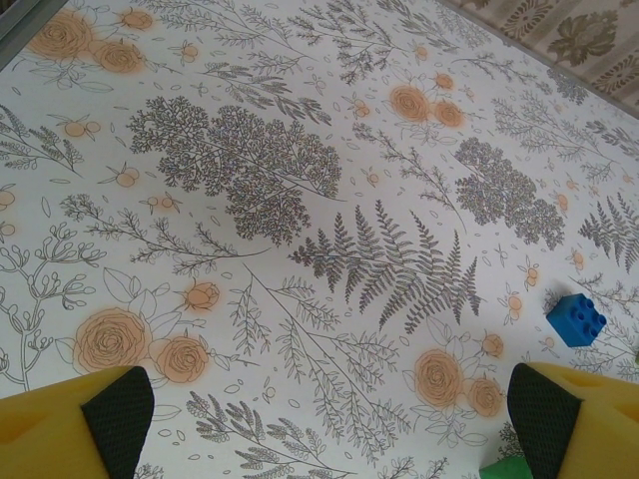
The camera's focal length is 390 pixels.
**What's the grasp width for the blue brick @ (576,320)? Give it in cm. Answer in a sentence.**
The blue brick @ (576,320) is approximately 3.6 centimeters in width.

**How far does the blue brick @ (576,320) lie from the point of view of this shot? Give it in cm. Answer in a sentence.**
The distance between the lens and the blue brick @ (576,320) is 31.2 centimeters.

